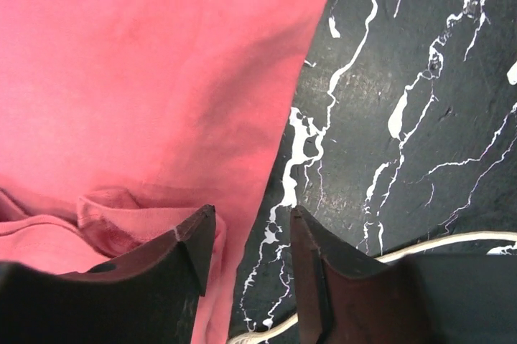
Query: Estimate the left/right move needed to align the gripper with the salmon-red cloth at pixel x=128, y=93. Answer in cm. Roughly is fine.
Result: Left 7 centimetres
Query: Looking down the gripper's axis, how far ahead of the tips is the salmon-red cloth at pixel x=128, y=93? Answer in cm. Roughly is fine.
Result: 7 centimetres
